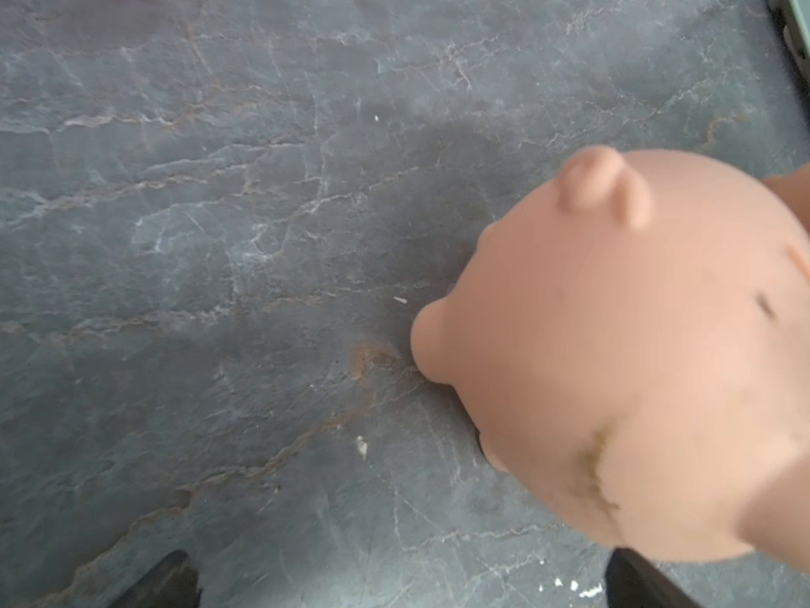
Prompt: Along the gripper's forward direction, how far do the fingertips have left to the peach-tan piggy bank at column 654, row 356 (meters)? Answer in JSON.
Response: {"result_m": 0.02}

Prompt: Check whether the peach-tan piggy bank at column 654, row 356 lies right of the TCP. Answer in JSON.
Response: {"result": true}

